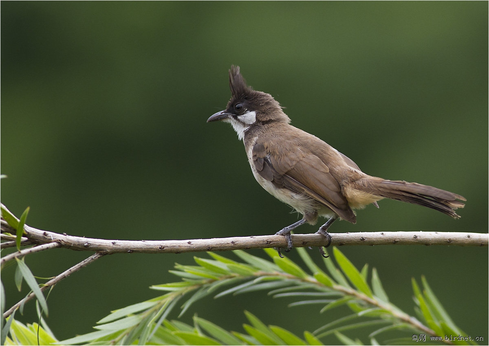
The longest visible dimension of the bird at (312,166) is 18.8 centimeters.
